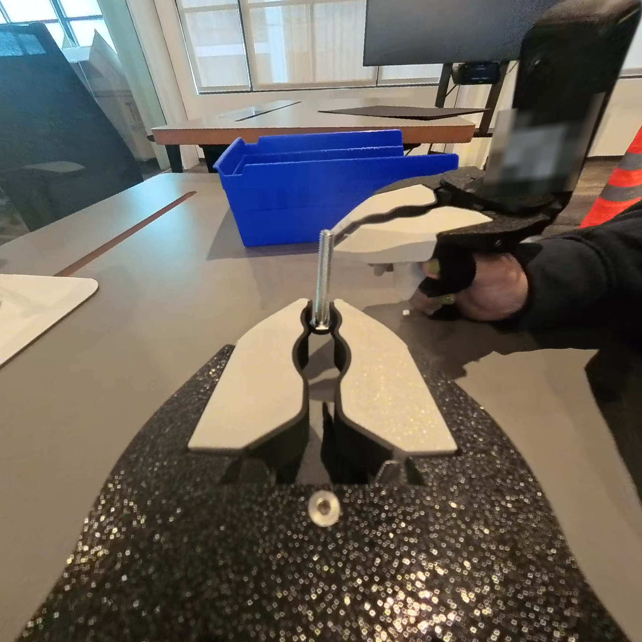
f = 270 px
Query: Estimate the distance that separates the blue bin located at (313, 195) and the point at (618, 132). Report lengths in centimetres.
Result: Around 464 cm.
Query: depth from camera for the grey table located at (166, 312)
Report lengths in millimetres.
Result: The camera is 274 mm from the grey table located at (166, 312).
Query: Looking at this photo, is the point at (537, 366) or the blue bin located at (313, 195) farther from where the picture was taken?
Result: Looks like the blue bin located at (313, 195).
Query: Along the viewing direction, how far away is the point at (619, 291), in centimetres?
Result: Roughly 21 cm.
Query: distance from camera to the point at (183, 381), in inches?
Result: About 8 in from the camera.
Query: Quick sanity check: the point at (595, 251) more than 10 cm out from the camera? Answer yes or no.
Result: yes
